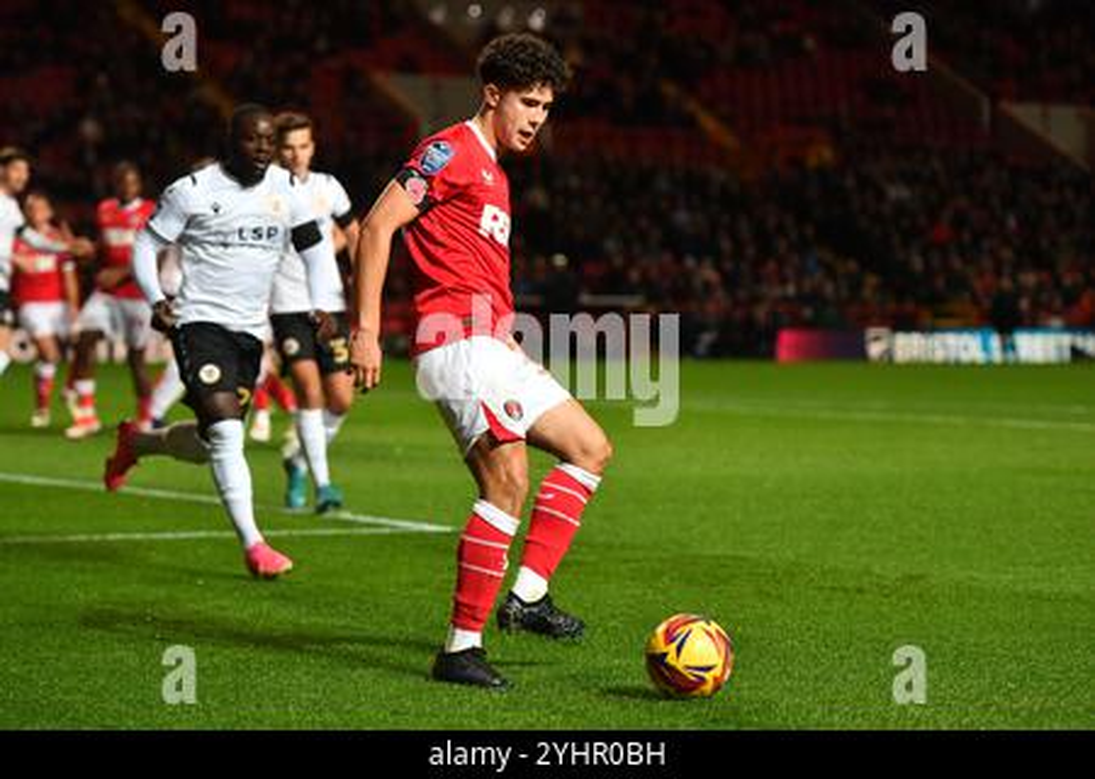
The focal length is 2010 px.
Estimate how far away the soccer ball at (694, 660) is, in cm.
618.0
